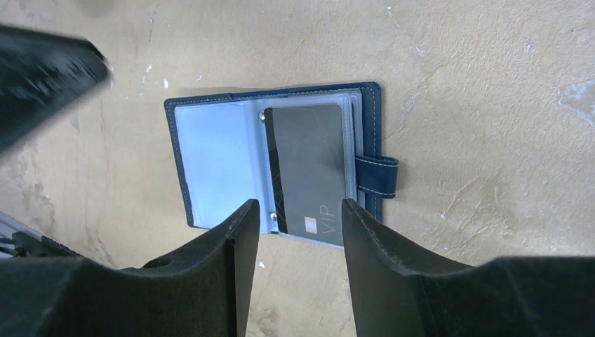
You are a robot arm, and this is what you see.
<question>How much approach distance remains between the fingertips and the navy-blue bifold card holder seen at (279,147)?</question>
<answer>0.050 m</answer>
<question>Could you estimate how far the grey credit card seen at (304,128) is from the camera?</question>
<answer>0.178 m</answer>
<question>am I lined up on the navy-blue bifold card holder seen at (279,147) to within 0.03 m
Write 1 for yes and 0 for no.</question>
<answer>1</answer>
